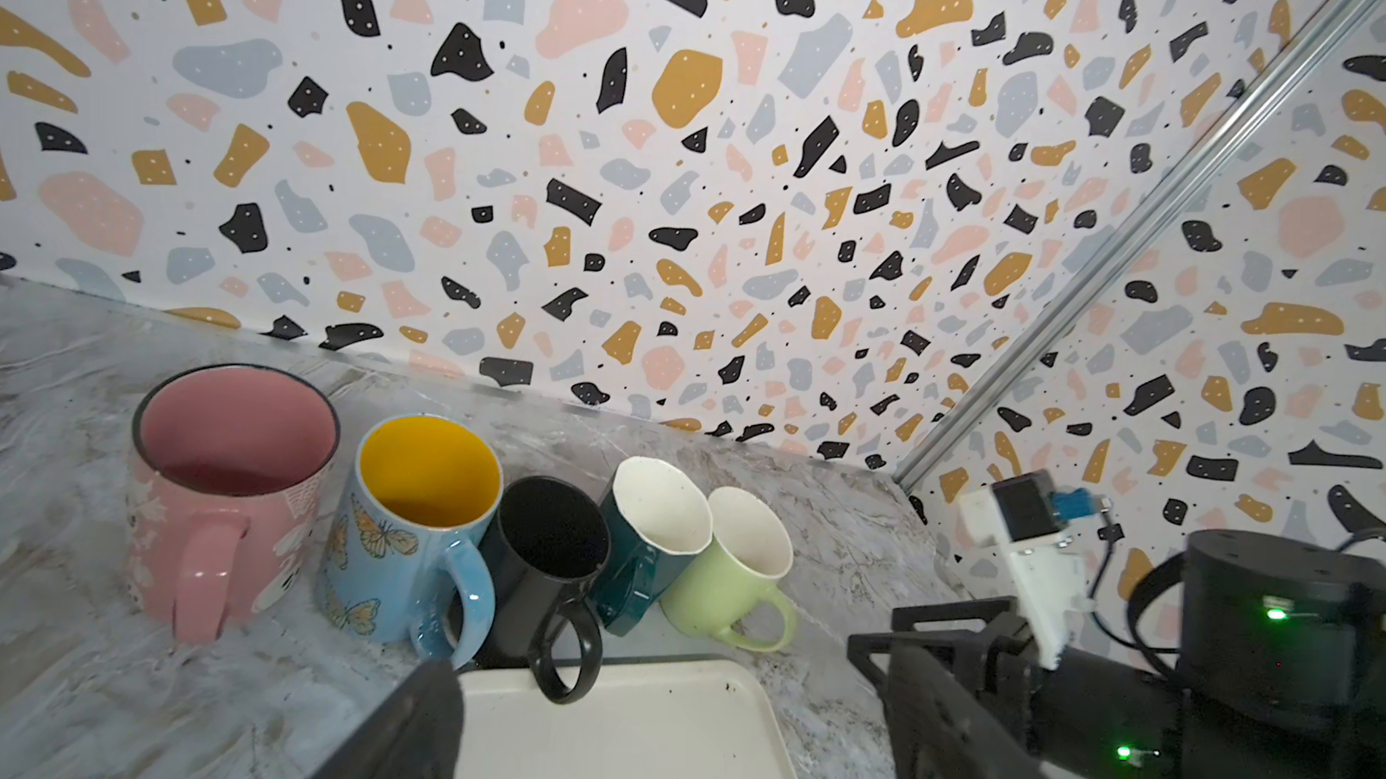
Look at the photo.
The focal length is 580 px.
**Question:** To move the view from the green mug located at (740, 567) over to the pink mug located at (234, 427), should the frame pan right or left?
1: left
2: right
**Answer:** 1

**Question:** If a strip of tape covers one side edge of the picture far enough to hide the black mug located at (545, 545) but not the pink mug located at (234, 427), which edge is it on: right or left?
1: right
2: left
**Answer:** 1

